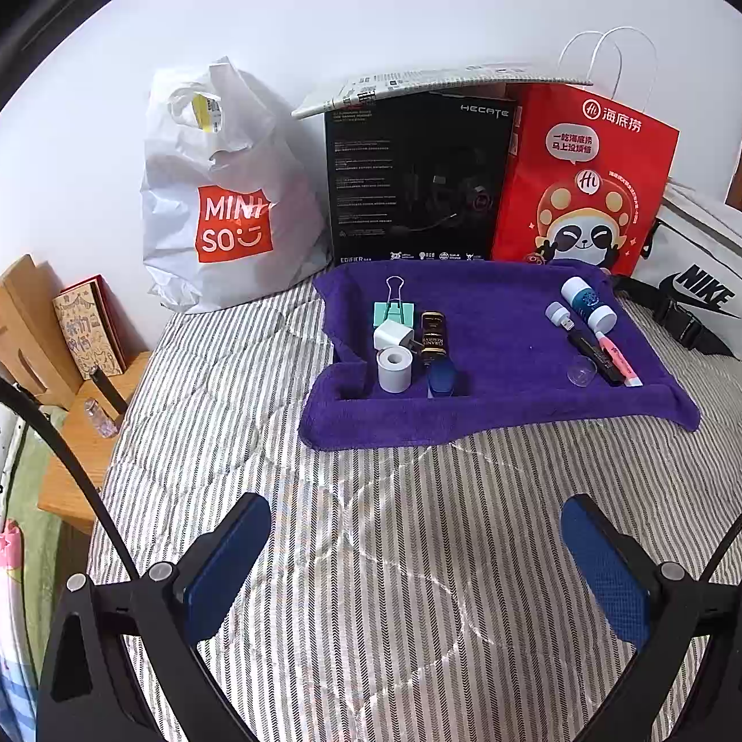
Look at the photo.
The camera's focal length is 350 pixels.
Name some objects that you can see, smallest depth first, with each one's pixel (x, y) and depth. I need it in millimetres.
- white Nike bag: [231, 217]; 282 mm
- white tape roll: [394, 363]; 289 mm
- pink tube: [632, 379]; 316 mm
- red paper bag: [588, 172]; 328 mm
- purple towel: [512, 363]; 336 mm
- black headset box: [418, 176]; 345 mm
- teal binder clip: [394, 309]; 353 mm

